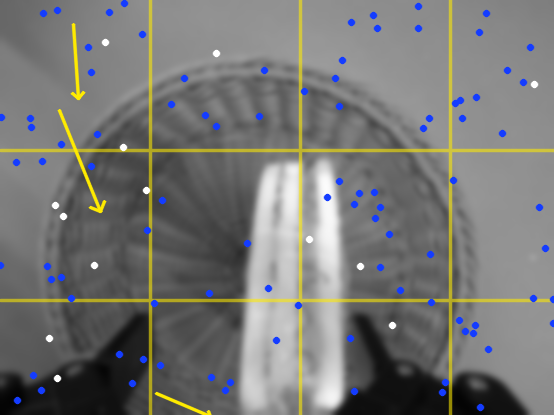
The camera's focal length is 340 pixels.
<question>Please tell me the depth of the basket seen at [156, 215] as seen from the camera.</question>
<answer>Approximately 26.1 cm</answer>
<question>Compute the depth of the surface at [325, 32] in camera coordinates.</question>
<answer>Approximately 25.0 cm</answer>
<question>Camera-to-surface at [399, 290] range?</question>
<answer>Approximately 25.8 cm</answer>
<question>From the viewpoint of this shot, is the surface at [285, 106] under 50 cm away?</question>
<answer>Yes</answer>
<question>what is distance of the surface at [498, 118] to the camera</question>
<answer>Approximately 25.1 cm</answer>
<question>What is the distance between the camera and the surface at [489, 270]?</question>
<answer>Approximately 26.6 cm</answer>
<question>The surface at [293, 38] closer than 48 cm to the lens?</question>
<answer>Yes</answer>
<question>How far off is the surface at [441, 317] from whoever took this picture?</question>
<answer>Approximately 22.5 cm</answer>
